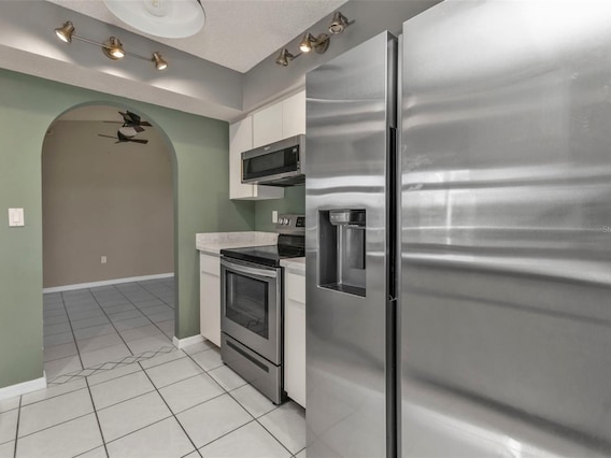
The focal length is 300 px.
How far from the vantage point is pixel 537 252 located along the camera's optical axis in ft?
2.52

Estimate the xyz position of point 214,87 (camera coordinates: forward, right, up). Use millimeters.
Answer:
(2601, -787, 1218)

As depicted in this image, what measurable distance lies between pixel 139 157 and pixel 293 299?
4805 mm

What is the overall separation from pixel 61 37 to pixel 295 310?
2.14 m

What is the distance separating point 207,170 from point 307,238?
1984mm

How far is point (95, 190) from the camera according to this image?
193 inches

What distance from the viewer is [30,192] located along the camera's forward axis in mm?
2082

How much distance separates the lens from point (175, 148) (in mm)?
2772

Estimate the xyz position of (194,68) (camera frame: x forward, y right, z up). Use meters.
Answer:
(2.47, -0.92, 1.32)

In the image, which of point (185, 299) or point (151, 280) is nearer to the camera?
point (185, 299)

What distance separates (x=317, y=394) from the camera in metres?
1.36

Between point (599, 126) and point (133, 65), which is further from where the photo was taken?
point (133, 65)

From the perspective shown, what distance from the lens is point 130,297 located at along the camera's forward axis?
173 inches

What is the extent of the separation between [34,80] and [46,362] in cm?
220

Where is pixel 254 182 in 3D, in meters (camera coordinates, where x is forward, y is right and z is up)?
(2.51, -0.43, 0.39)

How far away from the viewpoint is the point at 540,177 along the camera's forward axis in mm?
761

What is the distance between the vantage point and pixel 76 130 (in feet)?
15.3

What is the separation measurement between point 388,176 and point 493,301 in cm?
50

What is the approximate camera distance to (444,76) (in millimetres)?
919

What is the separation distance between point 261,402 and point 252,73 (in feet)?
8.57

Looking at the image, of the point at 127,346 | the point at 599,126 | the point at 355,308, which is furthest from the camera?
the point at 127,346

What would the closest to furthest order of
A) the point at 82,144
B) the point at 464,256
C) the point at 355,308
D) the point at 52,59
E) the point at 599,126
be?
the point at 599,126
the point at 464,256
the point at 355,308
the point at 52,59
the point at 82,144

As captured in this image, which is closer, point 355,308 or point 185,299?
point 355,308
